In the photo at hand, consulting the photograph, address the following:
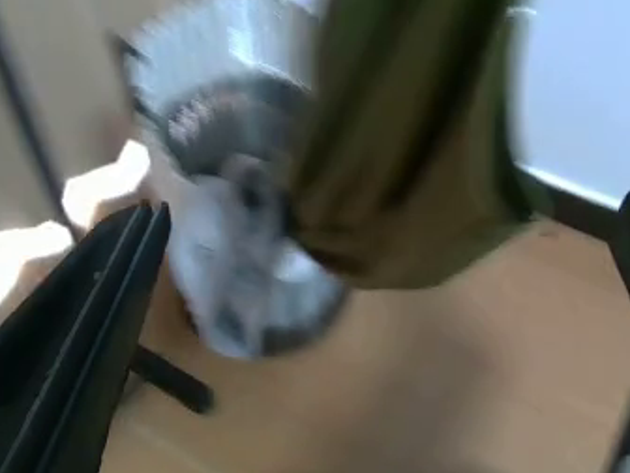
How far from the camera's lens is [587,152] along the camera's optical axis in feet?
3.983

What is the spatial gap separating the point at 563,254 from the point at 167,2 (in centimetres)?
97.0

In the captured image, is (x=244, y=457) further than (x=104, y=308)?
Yes

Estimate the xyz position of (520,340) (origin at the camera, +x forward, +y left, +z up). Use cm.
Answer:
(110.8, -38.1, -19.2)

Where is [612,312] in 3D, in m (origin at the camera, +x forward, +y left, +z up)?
(1.155, -0.579, -0.147)

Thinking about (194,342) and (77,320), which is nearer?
(77,320)

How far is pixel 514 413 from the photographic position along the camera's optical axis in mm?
1015

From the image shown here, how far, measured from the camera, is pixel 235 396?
40.23 inches

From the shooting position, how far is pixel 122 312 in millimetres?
191

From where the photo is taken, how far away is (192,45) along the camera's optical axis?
3.380 feet

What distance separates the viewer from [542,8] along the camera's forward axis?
1.082 m

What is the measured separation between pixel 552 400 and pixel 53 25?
107.2cm

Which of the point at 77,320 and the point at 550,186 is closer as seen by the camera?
the point at 77,320

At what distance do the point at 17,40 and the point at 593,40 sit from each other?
98.5 cm

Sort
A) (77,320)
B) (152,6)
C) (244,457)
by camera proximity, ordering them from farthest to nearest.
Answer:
(152,6) → (244,457) → (77,320)

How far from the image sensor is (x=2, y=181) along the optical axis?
1.096 meters

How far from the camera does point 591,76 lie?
1116 millimetres

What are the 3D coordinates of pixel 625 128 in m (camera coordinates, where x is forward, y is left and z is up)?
(1.140, -0.595, 0.207)

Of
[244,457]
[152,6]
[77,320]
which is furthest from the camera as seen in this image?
[152,6]

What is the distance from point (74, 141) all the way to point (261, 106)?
0.373 m

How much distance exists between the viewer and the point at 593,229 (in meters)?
1.265

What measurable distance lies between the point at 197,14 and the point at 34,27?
273mm

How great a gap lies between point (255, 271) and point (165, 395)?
44.7 centimetres
